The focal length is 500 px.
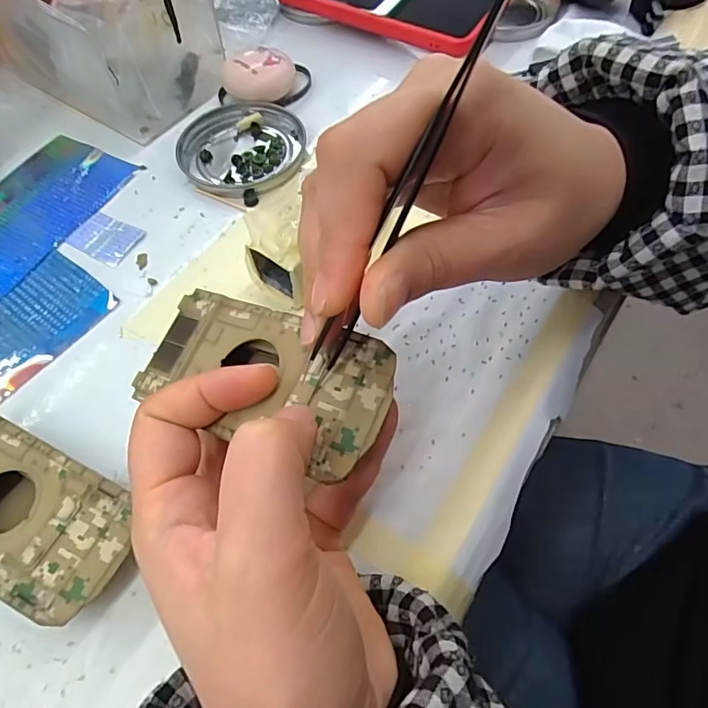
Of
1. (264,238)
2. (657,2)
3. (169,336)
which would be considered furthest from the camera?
(657,2)

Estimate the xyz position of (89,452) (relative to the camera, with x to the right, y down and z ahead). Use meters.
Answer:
(-0.118, 0.044, 0.224)

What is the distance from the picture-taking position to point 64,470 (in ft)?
0.646

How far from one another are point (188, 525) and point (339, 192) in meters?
0.102

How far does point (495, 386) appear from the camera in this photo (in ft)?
0.757

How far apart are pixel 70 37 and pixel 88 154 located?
69 millimetres

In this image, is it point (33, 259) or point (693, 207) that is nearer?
point (693, 207)

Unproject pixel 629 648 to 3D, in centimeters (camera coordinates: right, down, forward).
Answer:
(16.8, 18.0, 30.5)

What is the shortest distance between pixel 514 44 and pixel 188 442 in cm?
36.7

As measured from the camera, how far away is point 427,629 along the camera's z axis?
6.05 inches

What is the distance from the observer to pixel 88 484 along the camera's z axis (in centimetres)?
19.4

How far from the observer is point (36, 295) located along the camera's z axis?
272 mm

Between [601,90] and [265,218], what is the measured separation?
15.1 cm

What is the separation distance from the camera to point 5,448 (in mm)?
202

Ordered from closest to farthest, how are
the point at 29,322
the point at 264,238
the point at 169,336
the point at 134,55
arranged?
the point at 169,336, the point at 264,238, the point at 29,322, the point at 134,55

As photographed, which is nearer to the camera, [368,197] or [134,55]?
[368,197]

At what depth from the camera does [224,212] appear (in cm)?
29.5

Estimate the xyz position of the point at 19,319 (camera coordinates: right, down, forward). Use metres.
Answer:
(-0.177, -0.018, 0.265)

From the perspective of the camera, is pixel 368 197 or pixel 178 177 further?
pixel 178 177

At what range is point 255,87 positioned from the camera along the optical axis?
328 millimetres

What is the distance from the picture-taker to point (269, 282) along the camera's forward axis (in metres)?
0.265

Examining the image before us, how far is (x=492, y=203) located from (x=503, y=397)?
10.7 cm

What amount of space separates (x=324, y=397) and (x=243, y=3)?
1.257 ft
